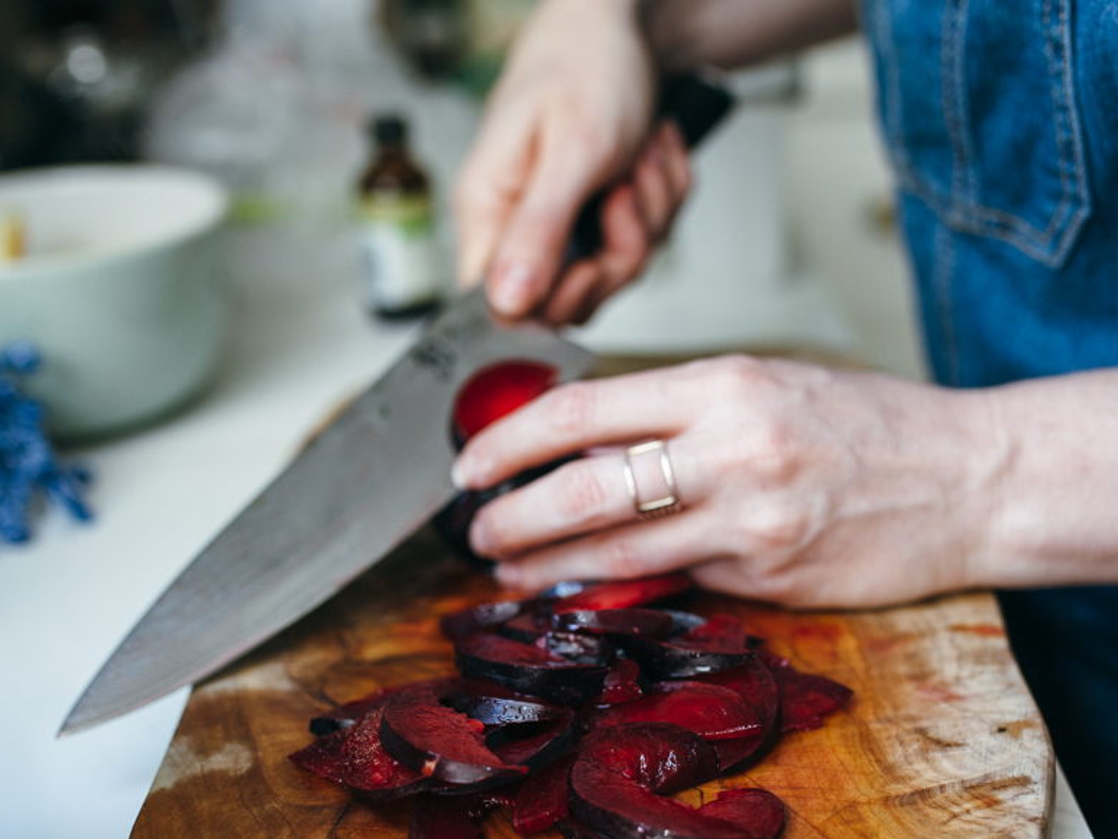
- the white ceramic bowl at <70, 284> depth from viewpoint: 24.8 inches
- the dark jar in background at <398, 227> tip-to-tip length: 4.1 inches
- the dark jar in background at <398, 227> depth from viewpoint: 31.4 inches
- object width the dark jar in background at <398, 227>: 1.5 inches
